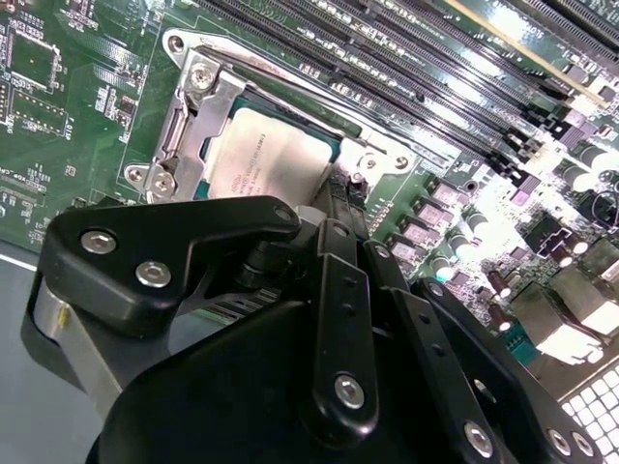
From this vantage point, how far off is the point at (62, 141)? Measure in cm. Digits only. 15.2
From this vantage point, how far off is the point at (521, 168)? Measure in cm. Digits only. 14.0
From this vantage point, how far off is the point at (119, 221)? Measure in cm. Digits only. 7.9
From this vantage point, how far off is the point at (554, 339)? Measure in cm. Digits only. 16.3
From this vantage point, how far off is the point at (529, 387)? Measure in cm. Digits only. 8.9
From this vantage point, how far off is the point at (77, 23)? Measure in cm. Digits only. 13.1
